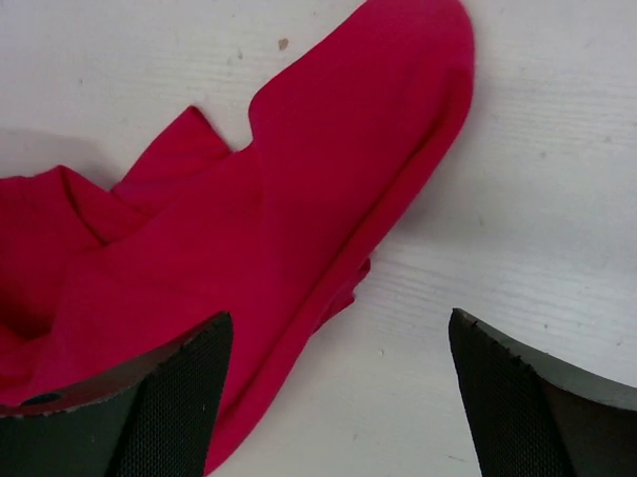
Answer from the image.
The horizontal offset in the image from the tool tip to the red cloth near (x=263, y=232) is 4.1 centimetres left.
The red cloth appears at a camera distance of 21.5 centimetres.
